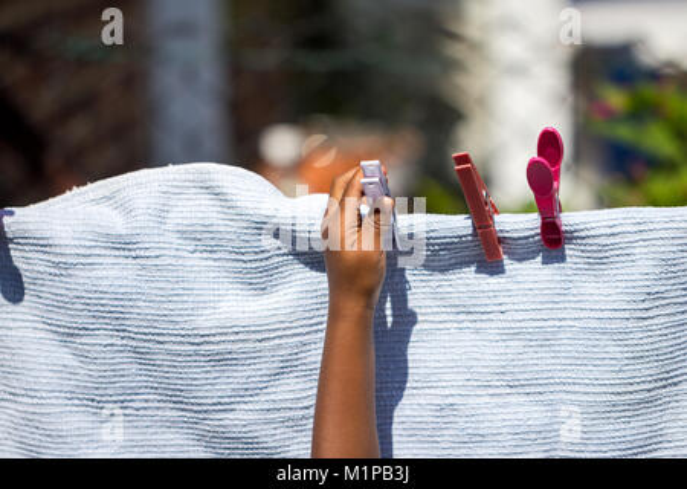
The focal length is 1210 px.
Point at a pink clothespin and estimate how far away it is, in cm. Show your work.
Position in the image: (548, 185)
Endpoints: (545, 129), (550, 248)
Size in pixels = sqrt((550 - 545)**2 + (248 - 129)**2) = 119 px
Physical size ~ 8.0 cm
Depth = focal length * physical size / size in pixels = 1210 * 8.0 / 119 = 81.3 cm
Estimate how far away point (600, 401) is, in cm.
83.7
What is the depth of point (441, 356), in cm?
85.4
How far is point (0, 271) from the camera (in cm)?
92.0
